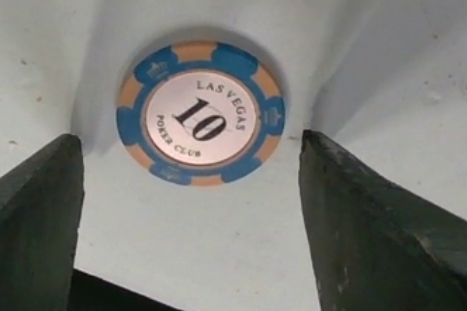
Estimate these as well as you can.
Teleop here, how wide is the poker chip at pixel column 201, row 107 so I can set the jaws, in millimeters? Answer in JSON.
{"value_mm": 40}
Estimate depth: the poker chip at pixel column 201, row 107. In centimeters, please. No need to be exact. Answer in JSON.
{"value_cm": 14}
